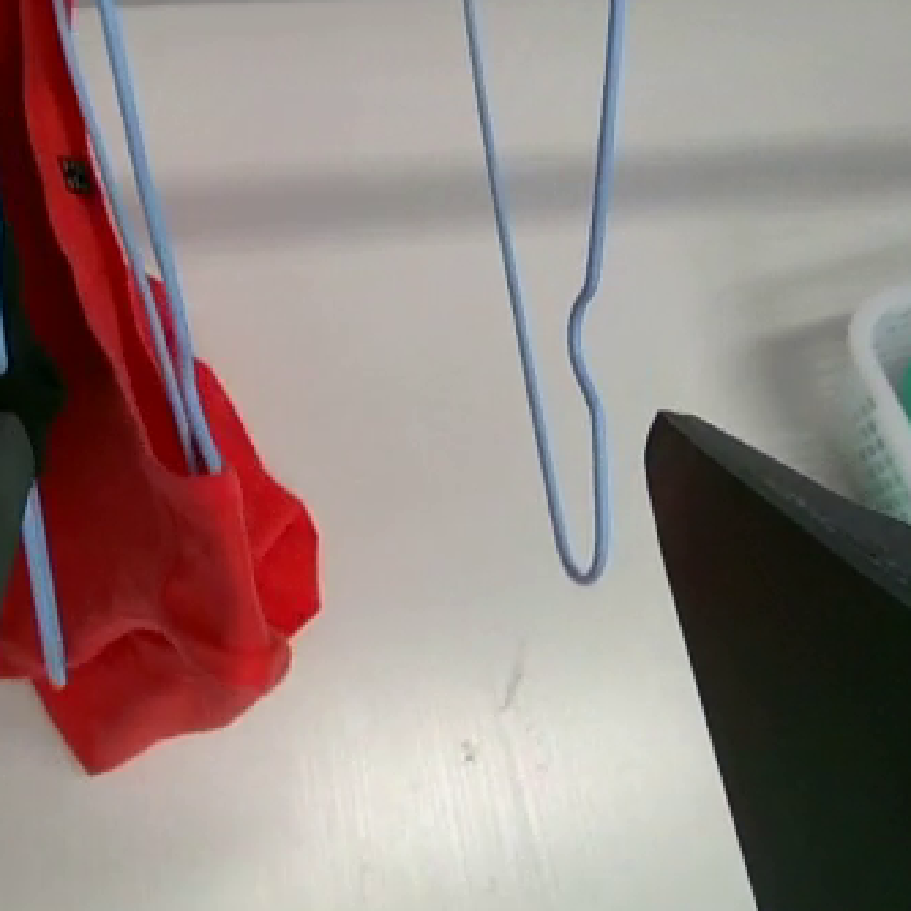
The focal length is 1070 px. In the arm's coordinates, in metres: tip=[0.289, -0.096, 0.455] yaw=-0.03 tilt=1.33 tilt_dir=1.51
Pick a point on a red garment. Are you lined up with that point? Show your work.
Red garment: pixel (186, 571)
Spot straight below the gripper: (245, 714)
Gap right in the image: about -0.024 m
Gap up in the image: about 0.011 m
Image right, in the arm's axes = (cos(yaw), sin(yaw)) = (cos(-0.03), sin(-0.03)) = (1.000, -0.030)
Image up, in the arm's axes = (-sin(yaw), cos(yaw)) = (0.030, 1.000)
Move = gap right * image right + gap up * image up = -0.024 * (1.000, -0.030) + 0.011 * (0.030, 1.000) = (-0.024, 0.012) m
Target = tip + move = (0.289, -0.096) + (-0.024, 0.012) = (0.265, -0.084) m
Distance to move = sqrt((-0.024)^2 + 0.012^2) = 0.027 m
Lined up (within 0.02 m)? 0.027 >= 0.02, so no
